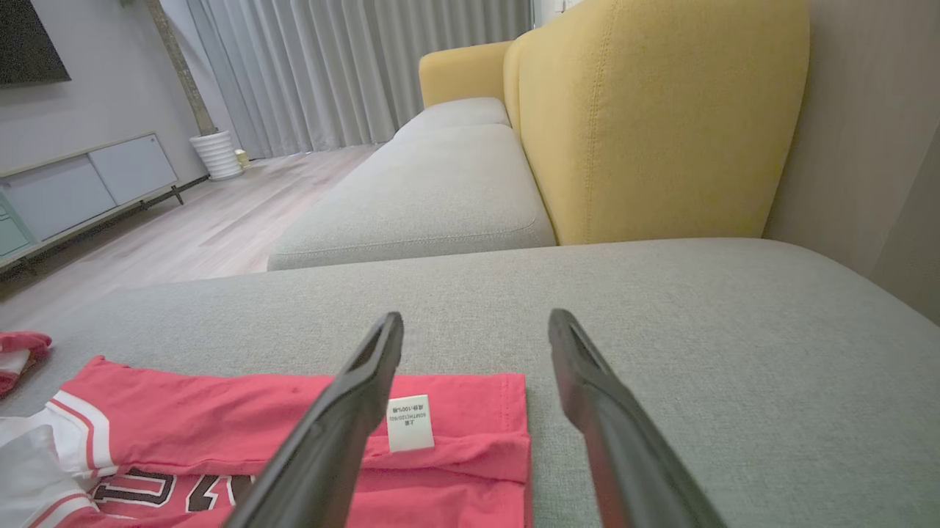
The way the garment at (161,430) must go, vertically in the frame, to land at the yellow cushion at (661,79) is up.
In the photo, the garment at (161,430) appears, relative to the label, more to the left.
the depth move for the yellow cushion at (661,79) to reach the label, relative to the camera, is closer
The yellow cushion at (661,79), compared to the garment at (161,430), appears on the right side in the image.
In image terms, the vertical direction the yellow cushion at (661,79) must move to reach the label is down.
toward the yellow cushion at (661,79), the camera-relative depth direction for the garment at (161,430): farther
